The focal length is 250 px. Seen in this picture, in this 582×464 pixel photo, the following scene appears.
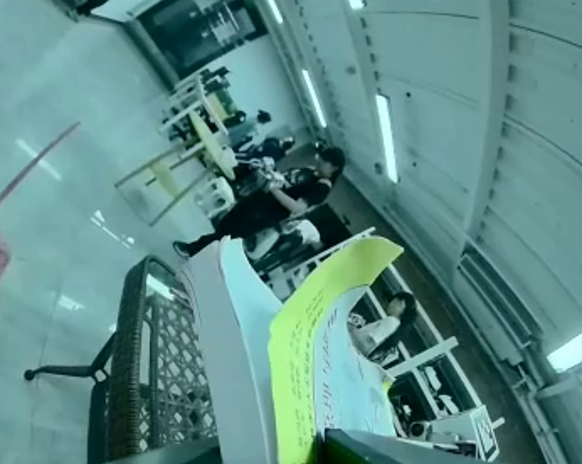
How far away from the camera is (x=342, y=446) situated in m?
0.069

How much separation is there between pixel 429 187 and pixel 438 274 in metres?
1.274

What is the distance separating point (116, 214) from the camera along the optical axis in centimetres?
151.4

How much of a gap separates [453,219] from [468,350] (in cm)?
170.7

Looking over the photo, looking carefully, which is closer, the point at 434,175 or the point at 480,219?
the point at 480,219

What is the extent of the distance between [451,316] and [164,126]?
4647 mm

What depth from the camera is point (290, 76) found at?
5221 mm

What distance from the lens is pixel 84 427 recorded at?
55.8cm

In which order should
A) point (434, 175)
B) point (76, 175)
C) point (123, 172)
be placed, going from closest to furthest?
1. point (76, 175)
2. point (123, 172)
3. point (434, 175)

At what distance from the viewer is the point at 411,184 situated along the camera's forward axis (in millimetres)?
3741

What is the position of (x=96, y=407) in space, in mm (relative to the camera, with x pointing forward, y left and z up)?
(423, 481, -391)

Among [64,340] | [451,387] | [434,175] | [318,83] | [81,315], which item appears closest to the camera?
[64,340]

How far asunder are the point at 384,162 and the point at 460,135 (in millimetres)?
1341

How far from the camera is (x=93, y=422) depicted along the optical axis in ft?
1.293

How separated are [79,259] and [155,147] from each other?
2.230 m

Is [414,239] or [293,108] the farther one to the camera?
[293,108]

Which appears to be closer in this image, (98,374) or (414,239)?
(98,374)

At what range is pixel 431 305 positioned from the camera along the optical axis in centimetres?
323.4

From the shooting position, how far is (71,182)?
122.9 cm

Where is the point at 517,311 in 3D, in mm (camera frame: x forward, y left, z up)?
(2064, -2395, -685)

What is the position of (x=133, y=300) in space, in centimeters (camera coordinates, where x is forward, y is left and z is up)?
(39.9, 28.1, -10.8)

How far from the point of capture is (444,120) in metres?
2.525

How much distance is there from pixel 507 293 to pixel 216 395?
3275 millimetres
